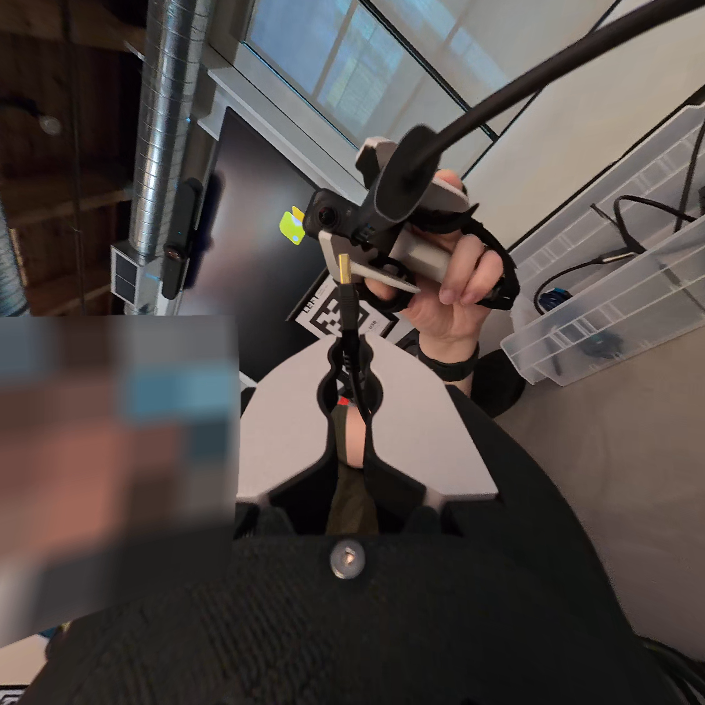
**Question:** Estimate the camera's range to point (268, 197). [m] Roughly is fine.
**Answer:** roughly 1.49 m

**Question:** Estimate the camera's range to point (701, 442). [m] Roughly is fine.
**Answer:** roughly 0.22 m

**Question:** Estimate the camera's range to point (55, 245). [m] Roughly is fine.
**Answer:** roughly 2.93 m

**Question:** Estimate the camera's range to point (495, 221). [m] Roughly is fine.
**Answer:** roughly 2.51 m

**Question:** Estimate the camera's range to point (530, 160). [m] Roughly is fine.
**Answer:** roughly 2.20 m

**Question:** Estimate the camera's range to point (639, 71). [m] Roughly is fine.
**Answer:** roughly 1.80 m

